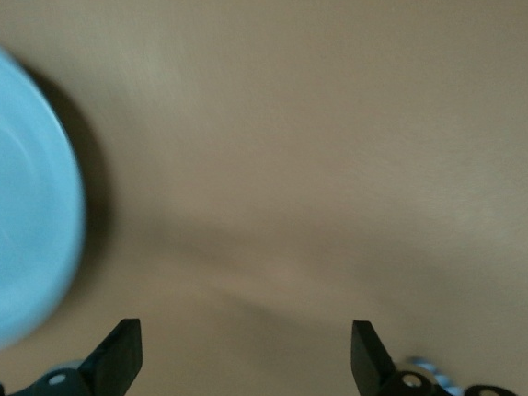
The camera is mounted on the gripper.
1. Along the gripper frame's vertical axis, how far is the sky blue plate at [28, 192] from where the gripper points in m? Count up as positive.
+0.065
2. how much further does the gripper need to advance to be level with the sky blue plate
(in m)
0.065
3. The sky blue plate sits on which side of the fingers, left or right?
left
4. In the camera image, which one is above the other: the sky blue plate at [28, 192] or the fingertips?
the sky blue plate at [28, 192]
